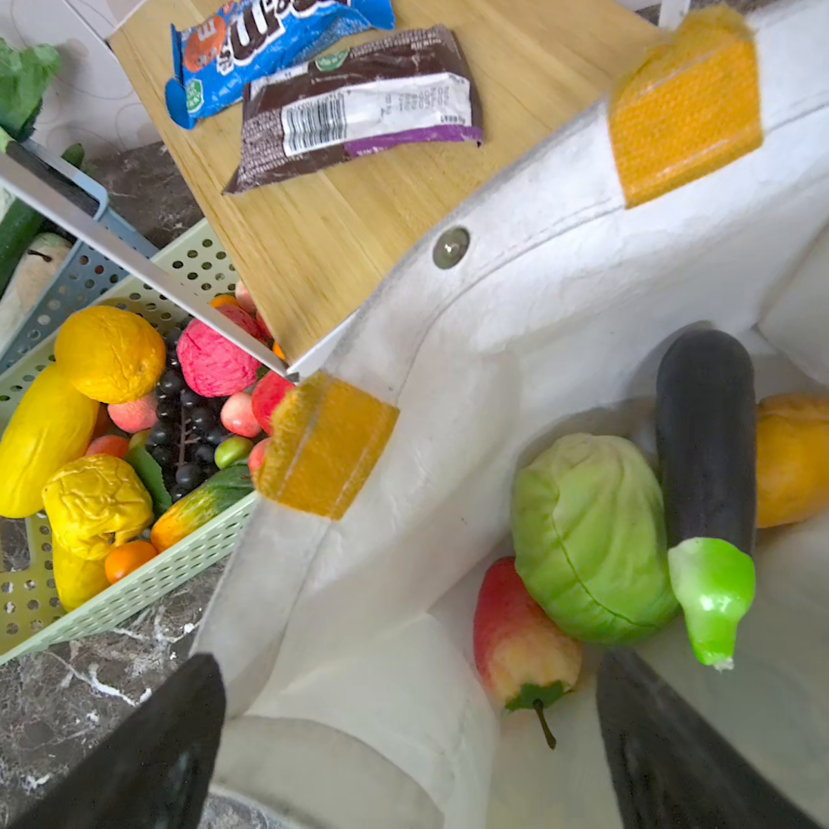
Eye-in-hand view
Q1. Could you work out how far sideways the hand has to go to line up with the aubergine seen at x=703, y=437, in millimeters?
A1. 133 millimeters to the right.

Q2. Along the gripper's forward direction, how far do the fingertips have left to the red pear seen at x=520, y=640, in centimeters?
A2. 10.4 centimeters.

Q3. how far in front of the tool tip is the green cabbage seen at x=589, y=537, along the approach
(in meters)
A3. 0.100 meters.

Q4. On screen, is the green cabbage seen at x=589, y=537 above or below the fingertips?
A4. Above.

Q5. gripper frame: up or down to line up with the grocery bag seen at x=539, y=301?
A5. Up.

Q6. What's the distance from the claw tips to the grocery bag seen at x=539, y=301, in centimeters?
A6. 12.6 centimeters.

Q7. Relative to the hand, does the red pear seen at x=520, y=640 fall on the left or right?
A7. Right.

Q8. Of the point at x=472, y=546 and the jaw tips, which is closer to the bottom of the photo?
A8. The jaw tips.

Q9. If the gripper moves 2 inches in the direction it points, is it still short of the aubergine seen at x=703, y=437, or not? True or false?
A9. True.

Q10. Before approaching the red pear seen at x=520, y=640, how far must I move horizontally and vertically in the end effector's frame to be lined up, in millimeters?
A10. 60 millimeters to the right, 123 millimeters down.

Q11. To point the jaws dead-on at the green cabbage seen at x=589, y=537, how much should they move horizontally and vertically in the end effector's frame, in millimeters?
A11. 82 millimeters to the right, 55 millimeters down.

